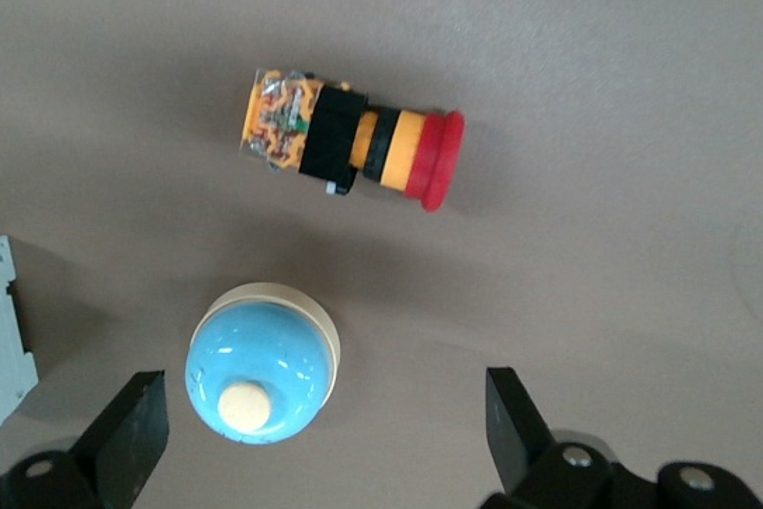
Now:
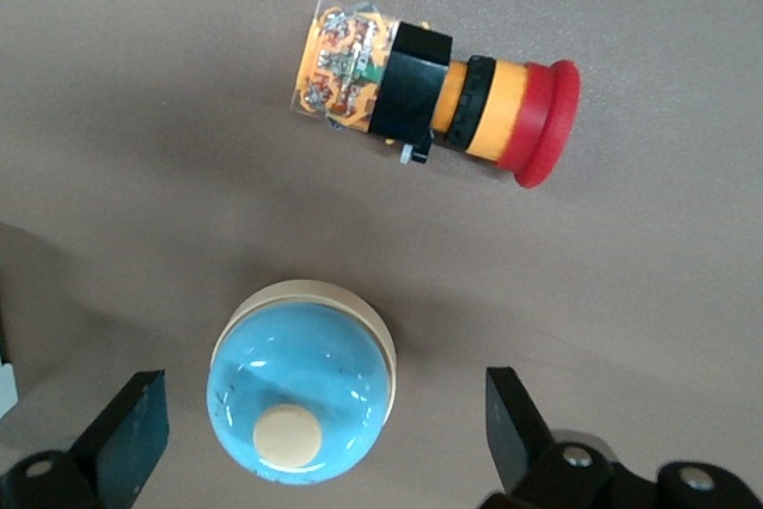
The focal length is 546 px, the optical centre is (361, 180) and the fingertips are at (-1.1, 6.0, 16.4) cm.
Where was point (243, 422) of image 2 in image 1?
[212, 396]
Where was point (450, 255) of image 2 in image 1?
[375, 260]
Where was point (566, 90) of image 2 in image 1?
[451, 137]
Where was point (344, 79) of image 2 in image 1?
[280, 132]
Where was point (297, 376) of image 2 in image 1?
[254, 360]
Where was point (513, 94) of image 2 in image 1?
[411, 141]
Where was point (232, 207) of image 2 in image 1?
[201, 226]
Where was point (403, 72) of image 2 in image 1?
[325, 125]
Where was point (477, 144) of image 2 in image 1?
[386, 178]
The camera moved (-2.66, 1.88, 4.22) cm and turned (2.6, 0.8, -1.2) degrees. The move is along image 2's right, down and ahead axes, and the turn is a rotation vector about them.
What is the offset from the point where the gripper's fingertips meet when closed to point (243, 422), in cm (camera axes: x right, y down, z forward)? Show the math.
In image 1: (212, 396)
Lens distortion: small
With the camera's turn undone = (212, 396) rotated by (-2.6, -0.8, 1.2) degrees = (196, 423)
Disparity in x = 196 − 243 = -47 px
Pixels from centre = 196 − 361 = -165 px
Depth = (focal length × move right − pixels from centre × move ahead) ÷ disparity = (546 × (-2.66) − (-165) × 4.22) ÷ (-47) = (-1452.36 − (-696.3)) ÷ (-47) = -756.06 ÷ (-47) = 16.1 cm
Right of the camera = (x − centre x) × depth ÷ focal length = (243 − 361) × 16.1 ÷ 546 = -3.5 cm
Down from the camera = (y − centre y) × depth ÷ focal length = (422 − 180) × 16.1 ÷ 546 = 7.1 cm
Offset = (right, down, depth) − fingertips = (-3.5, 7.1, 16.1) − (-1.1, 6.0, 16.4) = (-2.4, 1.1, -0.3) cm
Would the fingertips close on that exact spot? maybe
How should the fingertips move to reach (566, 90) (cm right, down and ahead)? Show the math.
In image 1: (451, 137)
Lens distortion: small
With the camera's turn undone = (451, 137) rotated by (-2.6, -0.8, 1.2) degrees = (444, 164)
Disparity in x = 444 − 566 = -122 px
Pixels from centre = 444 − 361 = 83 px
Depth = (focal length × move right − pixels from centre × move ahead) ÷ disparity = (546 × (-2.66) − 83 × 4.22) ÷ (-122) = (-1452.36 − 350.26) ÷ (-122) = -1802.62 ÷ (-122) = 14.8 cm
Right of the camera = (x − centre x) × depth ÷ focal length = (566 − 361) × 14.8 ÷ 546 = 5.6 cm
Down from the camera = (y − centre y) × depth ÷ focal length = (90 − 180) × 14.8 ÷ 546 = -2.4 cm
Offset = (right, down, depth) − fingertips = (5.6, -2.4, 14.8) − (-1.1, 6.0, 16.4) = (6.7, -8.4, -1.6) cm
Would the fingertips close on that exact spot? no
